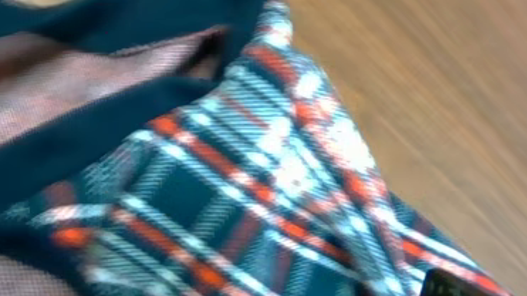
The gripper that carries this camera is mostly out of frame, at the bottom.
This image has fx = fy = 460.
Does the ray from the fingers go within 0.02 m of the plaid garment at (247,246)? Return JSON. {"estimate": false}
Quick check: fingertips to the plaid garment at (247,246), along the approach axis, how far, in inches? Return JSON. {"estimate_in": 2.7}
